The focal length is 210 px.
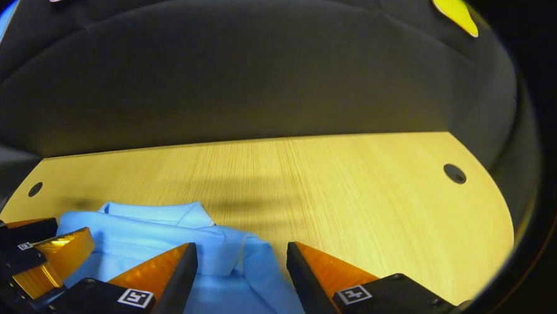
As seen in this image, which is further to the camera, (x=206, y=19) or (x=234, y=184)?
(x=234, y=184)

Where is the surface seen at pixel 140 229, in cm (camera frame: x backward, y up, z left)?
(-16.0, -8.7, 13.9)

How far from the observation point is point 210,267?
0.15m

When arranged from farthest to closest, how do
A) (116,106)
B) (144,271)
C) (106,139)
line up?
(106,139) → (116,106) → (144,271)

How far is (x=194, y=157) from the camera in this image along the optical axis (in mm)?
292

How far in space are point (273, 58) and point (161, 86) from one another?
145mm

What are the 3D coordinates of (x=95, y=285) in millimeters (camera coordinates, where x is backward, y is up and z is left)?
(-44, -70, 80)

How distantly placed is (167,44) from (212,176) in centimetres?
20.0

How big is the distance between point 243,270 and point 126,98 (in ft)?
0.92

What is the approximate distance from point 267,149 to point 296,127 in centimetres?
6.1

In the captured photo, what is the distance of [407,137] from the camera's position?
0.33m

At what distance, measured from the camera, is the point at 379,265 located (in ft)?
0.50

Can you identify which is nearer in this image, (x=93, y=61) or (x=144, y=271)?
(x=144, y=271)

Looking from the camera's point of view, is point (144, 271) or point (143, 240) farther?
point (143, 240)

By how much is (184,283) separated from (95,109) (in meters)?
0.30

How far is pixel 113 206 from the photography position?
0.19 m

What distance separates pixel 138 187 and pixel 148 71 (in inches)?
7.27

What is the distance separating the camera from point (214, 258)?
6.03 inches

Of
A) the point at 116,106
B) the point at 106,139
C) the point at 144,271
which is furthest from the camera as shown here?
the point at 106,139

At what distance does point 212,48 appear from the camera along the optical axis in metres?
0.18

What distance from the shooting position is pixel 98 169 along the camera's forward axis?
0.837 feet

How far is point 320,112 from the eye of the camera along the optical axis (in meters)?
0.29

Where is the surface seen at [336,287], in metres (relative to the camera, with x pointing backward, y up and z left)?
(-0.081, -0.075, -0.034)
